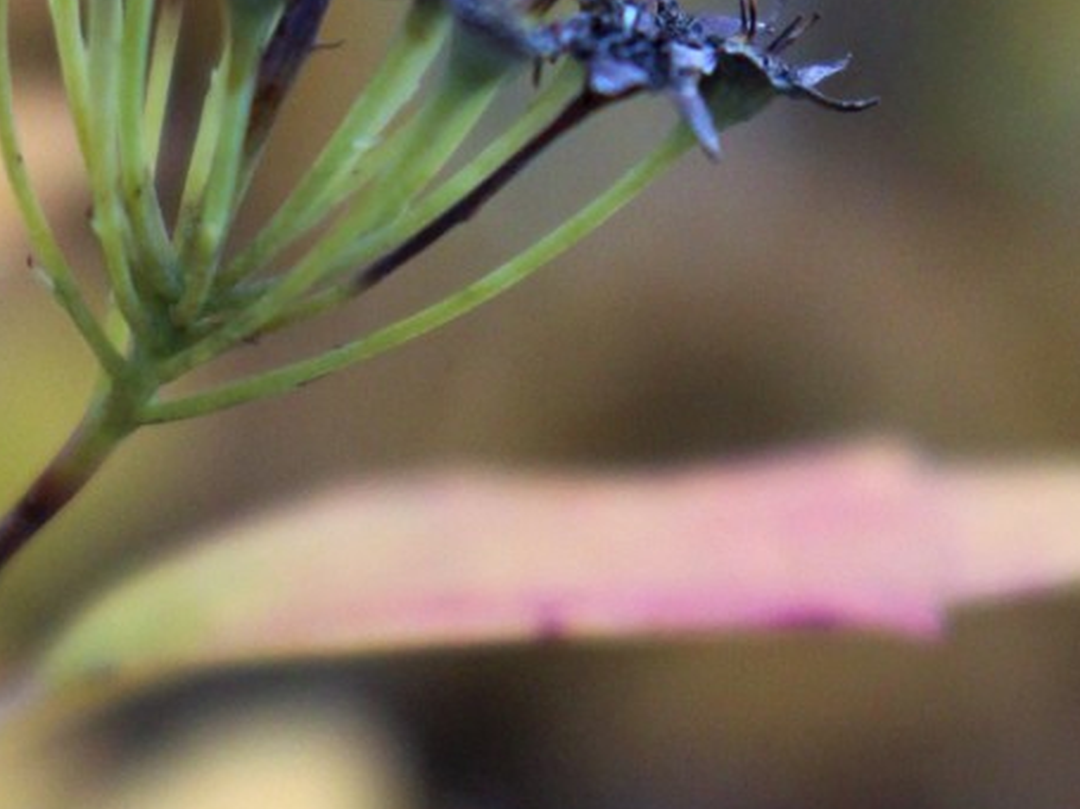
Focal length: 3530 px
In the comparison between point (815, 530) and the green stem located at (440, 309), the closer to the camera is the green stem located at (440, 309).
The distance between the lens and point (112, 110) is 9.9 cm.
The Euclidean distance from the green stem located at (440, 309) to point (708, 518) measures 2.8 cm.
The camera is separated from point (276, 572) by 12.4 cm.
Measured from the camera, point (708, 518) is 12.6 cm away.
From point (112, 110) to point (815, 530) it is 3.7 cm.
